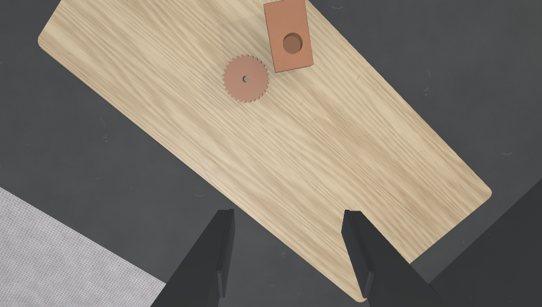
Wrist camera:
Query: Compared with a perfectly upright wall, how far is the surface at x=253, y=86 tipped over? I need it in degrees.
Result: roughly 90°
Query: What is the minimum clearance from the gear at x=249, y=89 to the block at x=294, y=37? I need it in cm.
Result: roughly 0.7 centimeters
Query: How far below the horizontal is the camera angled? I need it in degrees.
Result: roughly 75°
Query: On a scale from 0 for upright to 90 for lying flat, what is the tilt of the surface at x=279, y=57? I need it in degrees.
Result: roughly 90°
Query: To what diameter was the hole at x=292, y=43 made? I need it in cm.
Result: roughly 1.9 centimeters
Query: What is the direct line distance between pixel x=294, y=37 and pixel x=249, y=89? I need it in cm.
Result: roughly 7.1 centimeters
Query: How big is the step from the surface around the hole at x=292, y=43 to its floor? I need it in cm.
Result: roughly 2.0 centimeters
